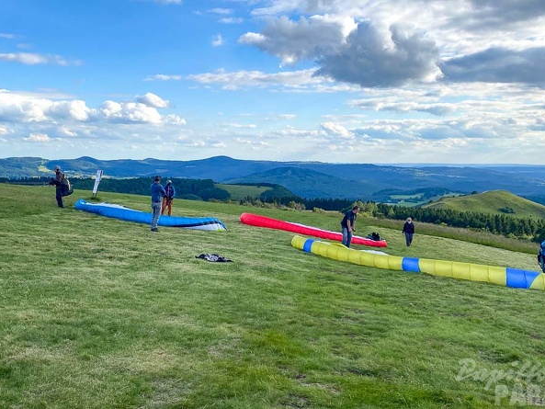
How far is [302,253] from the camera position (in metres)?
26.5

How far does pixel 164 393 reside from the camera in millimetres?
8351

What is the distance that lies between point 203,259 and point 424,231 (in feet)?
121

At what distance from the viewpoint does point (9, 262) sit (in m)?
16.9

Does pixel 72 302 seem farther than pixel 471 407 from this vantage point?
Yes

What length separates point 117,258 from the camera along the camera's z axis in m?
19.5

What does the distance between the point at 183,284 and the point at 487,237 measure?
48.4 m

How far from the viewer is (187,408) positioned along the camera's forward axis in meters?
7.87

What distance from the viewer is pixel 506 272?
22.2 meters

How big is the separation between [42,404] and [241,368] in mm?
3652

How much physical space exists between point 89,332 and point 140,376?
2775 millimetres

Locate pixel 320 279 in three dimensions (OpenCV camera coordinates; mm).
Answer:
(2092, 3289, 19893)

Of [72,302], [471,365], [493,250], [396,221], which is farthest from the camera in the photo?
[396,221]

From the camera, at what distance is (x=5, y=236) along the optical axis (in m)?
21.3

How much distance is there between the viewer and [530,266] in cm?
3233

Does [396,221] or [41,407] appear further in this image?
[396,221]

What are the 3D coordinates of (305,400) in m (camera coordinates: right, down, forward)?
(0.60, 3.55, 8.28)

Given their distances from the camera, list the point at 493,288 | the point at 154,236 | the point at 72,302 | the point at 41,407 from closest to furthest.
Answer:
the point at 41,407, the point at 72,302, the point at 493,288, the point at 154,236

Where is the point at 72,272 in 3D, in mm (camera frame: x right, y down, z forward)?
(-7076, 2411, 16450)

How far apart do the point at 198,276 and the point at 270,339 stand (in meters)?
6.93

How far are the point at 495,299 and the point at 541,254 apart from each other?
10.9m

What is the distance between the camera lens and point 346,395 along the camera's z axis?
8488 mm

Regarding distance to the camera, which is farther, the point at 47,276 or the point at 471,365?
the point at 47,276
